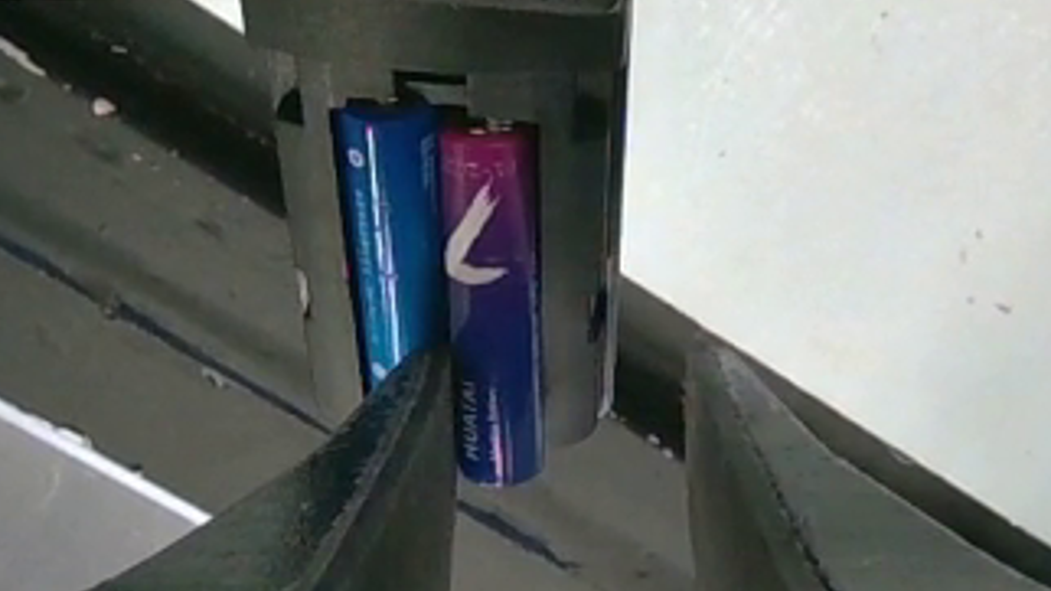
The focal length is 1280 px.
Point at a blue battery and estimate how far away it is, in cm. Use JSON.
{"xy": [383, 138], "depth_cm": 12.7}
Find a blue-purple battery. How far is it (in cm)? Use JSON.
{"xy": [484, 161], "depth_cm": 12.9}
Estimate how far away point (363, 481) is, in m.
0.099
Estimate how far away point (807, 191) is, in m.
0.330
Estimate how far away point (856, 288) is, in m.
0.344
